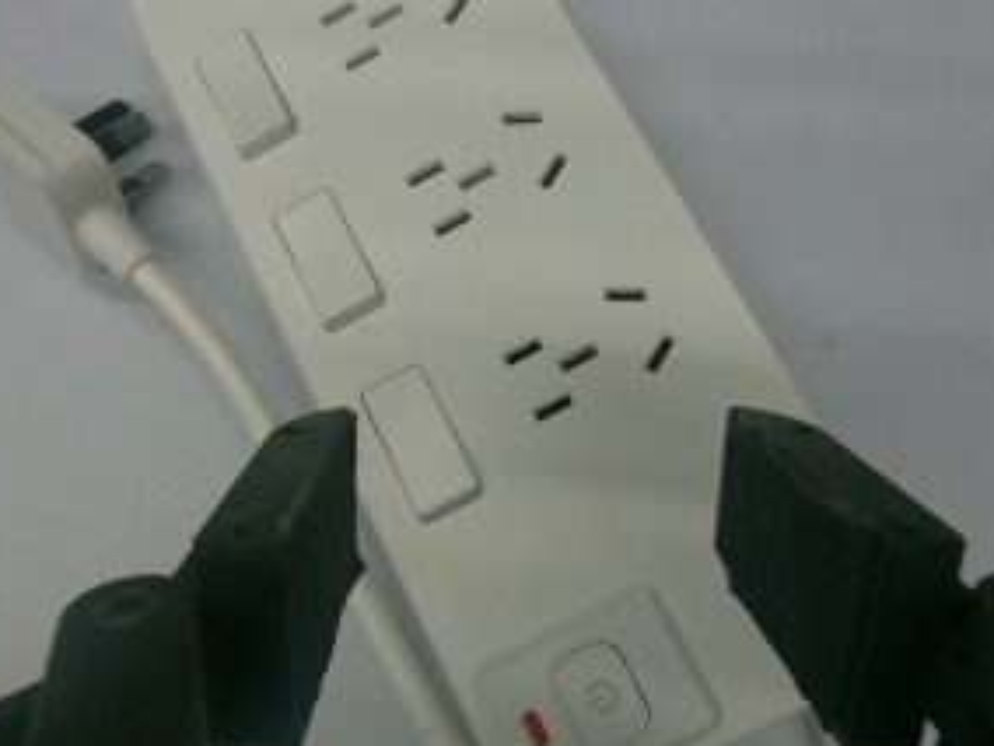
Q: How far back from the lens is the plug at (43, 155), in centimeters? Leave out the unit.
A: 16
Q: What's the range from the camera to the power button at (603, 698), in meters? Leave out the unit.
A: 0.14
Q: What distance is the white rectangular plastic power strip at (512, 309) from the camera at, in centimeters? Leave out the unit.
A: 15
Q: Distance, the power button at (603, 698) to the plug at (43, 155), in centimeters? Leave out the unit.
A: 16
